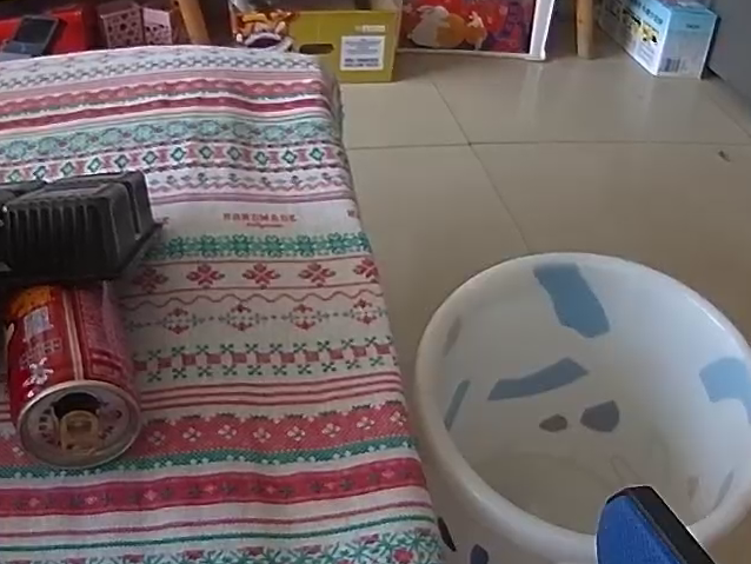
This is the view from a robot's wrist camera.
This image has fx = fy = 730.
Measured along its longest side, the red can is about 0.072 meters.
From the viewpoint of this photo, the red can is 0.245 meters away.
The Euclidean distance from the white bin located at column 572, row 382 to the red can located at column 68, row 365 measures 0.322 meters.
